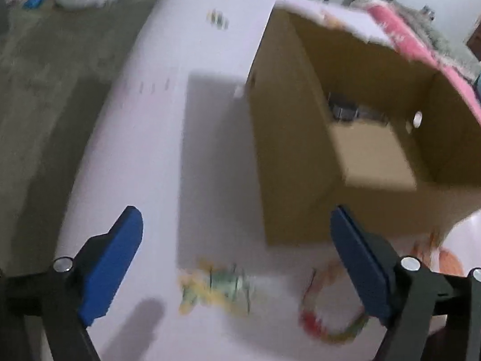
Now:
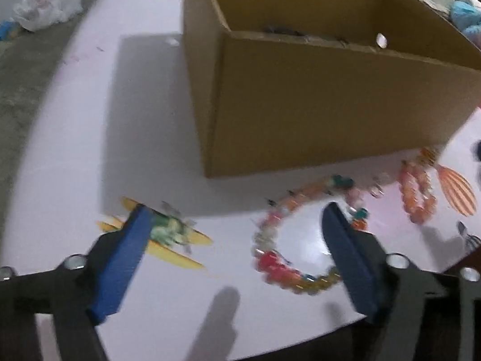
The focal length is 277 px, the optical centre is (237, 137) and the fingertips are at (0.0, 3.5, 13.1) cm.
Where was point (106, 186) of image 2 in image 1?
[181, 242]
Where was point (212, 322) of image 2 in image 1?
[257, 360]
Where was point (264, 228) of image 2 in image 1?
[308, 292]
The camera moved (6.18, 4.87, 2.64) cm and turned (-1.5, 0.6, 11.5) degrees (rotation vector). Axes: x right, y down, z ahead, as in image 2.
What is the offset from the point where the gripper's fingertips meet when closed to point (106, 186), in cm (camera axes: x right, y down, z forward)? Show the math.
Match in image 1: (181, 242)
Lens distortion: too large to triangulate
Depth: about 17.5 cm
Right of the camera: about -9.2 cm
Down from the camera: about 3.4 cm
Offset = (right, down, depth) - fingertips = (-9.2, 3.4, 17.5) - (0.0, 3.5, 13.1) = (-9.2, -0.1, 4.4) cm
Would closing now pinch that exact spot? no
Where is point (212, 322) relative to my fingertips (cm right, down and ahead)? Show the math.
Match in image 1: (257, 360)
Lens distortion: too large to triangulate
Depth: about 13.1 cm
Right of the camera: about -1.4 cm
Down from the camera: about 10.4 cm
Offset = (right, down, depth) - fingertips = (-1.4, 10.4, 13.1) - (0.0, 3.5, 13.1) = (-1.4, 6.9, 0.0) cm
Would closing now pinch that exact spot? no
